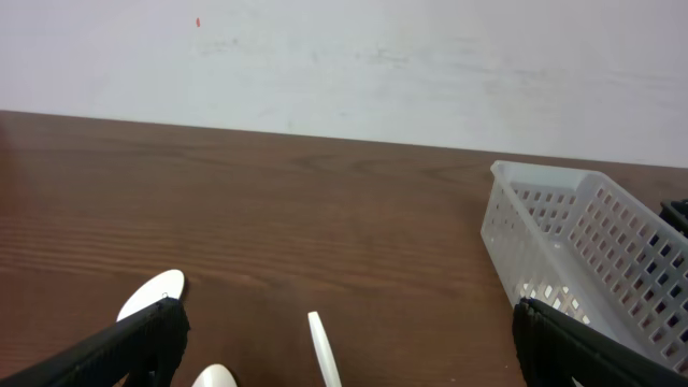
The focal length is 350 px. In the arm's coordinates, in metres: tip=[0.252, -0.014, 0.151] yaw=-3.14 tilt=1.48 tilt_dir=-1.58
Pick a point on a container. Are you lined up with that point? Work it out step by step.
Container: pixel (588, 254)
Where the gripper would land, going straight down: below the picture
Gap right in the picture ≈ 0.273 m
Gap up in the picture ≈ 0.218 m
Picture right, in the arm's axes = (cos(yaw), sin(yaw)) = (cos(-3.14), sin(-3.14)) = (-1.000, -0.002)
Picture up, in the arm's axes = (-sin(yaw), cos(yaw)) = (0.002, -1.000)
Move = gap right · picture right + gap up · picture up = 0.273 · (-1.000, -0.002) + 0.218 · (0.002, -1.000) = (-0.273, -0.219) m
New position = tip + move = (0.252, -0.014) + (-0.273, -0.219) = (-0.021, -0.233) m
Distance to move = √((-0.273)² + (-0.219)²) = 0.350 m
Lined up (within 0.02 m)? 0.350 ≥ 0.02, so no
